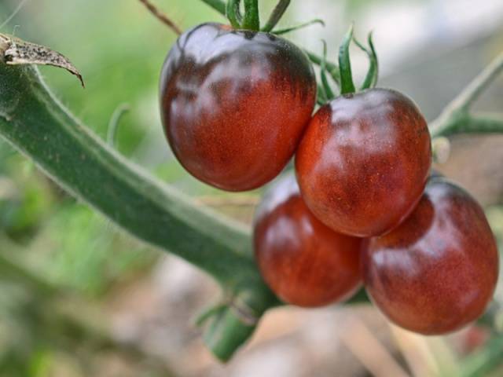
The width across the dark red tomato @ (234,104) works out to 32mm.
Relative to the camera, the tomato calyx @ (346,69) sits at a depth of 226mm.
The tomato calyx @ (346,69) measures 19mm across.
